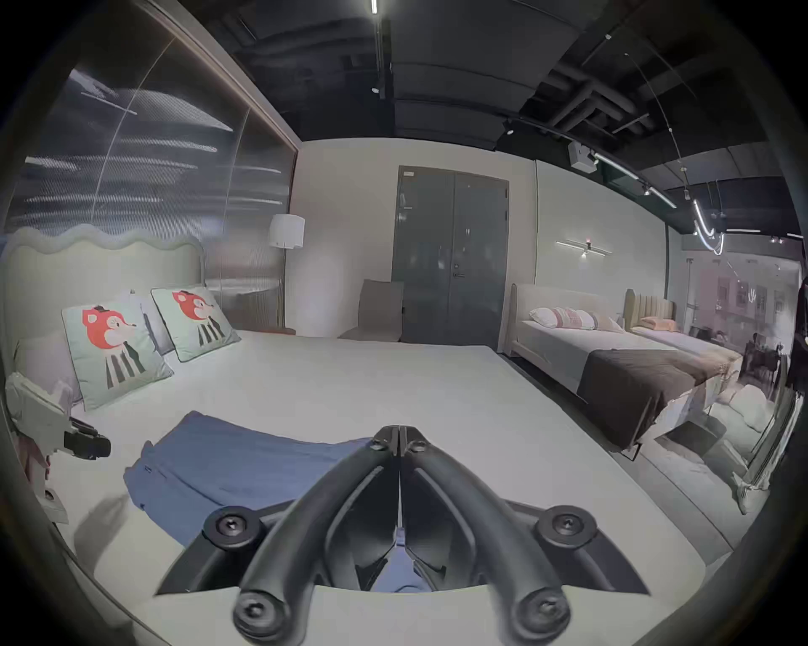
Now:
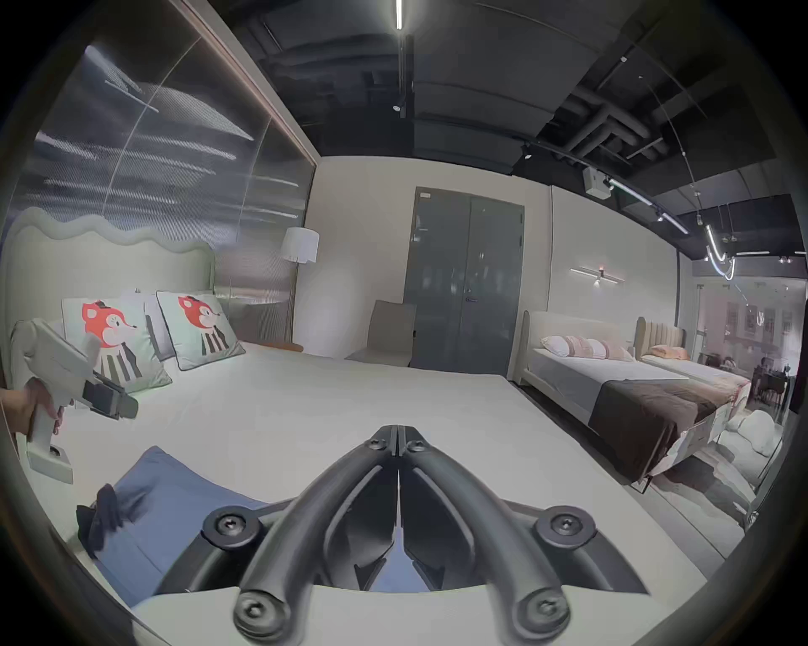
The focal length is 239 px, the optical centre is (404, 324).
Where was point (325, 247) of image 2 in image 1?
[311, 231]
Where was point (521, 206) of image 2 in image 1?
[505, 181]
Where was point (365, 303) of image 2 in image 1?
[354, 284]
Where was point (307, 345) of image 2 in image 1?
[299, 327]
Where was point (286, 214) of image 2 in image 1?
[270, 201]
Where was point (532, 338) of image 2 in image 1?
[520, 311]
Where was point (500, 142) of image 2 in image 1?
[482, 119]
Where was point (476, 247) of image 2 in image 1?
[461, 223]
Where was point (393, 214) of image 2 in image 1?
[377, 194]
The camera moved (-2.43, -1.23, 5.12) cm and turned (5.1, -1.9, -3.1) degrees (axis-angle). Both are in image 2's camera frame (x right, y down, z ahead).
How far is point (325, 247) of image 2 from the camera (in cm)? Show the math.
In image 1: (311, 231)
Lens distortion: too large to triangulate
Estimated depth ≈ 274.5 cm
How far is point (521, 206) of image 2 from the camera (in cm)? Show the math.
In image 1: (505, 181)
Lens distortion: too large to triangulate
Estimated depth ≈ 268.6 cm
